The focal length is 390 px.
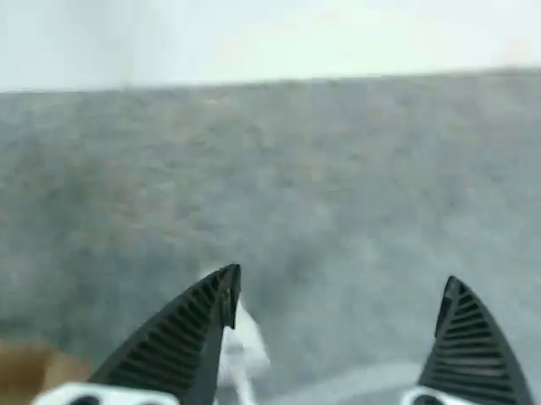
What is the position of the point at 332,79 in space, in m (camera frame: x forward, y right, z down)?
(0.238, 0.038, -0.076)

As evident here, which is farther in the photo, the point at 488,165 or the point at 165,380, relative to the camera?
the point at 488,165

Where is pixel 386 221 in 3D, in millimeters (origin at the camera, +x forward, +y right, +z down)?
(193, 58, 9)

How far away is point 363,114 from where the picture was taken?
0.738ft

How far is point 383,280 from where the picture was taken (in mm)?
179

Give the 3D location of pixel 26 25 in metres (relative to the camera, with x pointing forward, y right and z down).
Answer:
(0.200, -0.124, -0.091)

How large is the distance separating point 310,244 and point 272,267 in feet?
0.072

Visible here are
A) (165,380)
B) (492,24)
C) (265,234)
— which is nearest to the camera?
(165,380)

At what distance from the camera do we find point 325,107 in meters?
0.228

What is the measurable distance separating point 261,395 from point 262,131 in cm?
13.4

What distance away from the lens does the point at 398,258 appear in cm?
18.3

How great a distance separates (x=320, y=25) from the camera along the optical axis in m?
0.209

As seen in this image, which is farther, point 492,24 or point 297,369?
point 492,24

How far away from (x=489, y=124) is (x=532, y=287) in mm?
95

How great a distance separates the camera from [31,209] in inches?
7.89

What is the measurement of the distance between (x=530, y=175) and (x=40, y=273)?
0.820 ft

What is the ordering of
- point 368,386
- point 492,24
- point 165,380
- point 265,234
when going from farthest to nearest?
1. point 492,24
2. point 265,234
3. point 368,386
4. point 165,380

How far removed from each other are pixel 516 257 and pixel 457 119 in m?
0.085

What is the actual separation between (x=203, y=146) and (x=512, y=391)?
179mm

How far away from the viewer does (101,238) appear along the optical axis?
192 mm

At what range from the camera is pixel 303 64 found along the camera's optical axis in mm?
230

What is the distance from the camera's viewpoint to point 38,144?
0.219m

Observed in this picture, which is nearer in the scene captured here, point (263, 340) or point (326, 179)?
point (263, 340)
